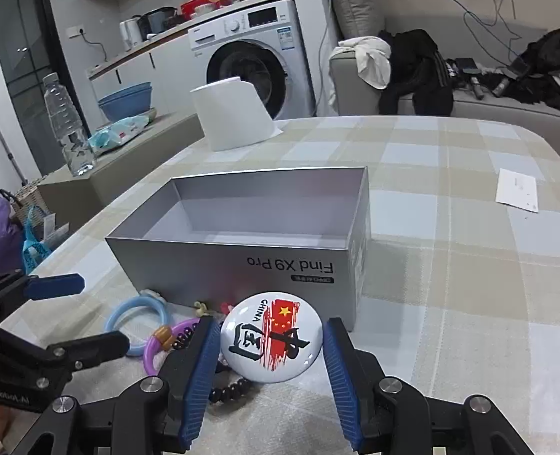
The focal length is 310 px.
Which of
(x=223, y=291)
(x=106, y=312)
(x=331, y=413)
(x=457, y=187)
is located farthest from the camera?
(x=457, y=187)

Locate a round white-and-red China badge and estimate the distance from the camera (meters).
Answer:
[271,339], 0.117 meters

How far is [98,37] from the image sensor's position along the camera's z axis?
1842 millimetres

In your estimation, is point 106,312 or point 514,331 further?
point 106,312

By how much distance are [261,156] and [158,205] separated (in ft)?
0.754

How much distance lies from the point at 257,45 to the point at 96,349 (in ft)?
4.711

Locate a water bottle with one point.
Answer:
(68,131)

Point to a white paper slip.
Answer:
(516, 191)

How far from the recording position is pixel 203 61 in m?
1.430

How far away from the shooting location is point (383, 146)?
41.2 centimetres

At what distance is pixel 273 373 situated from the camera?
10.9cm

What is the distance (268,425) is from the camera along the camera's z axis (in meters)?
0.135

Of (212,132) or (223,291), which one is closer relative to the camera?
(223,291)

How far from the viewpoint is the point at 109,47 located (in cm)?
196.4

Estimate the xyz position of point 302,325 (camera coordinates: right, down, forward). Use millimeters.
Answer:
(9, 40, 121)

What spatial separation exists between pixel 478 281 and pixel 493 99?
1107 mm

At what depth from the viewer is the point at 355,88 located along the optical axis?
42.38 inches

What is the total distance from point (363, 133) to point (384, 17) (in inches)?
54.05

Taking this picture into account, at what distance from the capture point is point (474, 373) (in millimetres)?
131

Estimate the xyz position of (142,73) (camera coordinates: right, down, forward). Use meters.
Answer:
(-0.899, -1.032, 1.716)
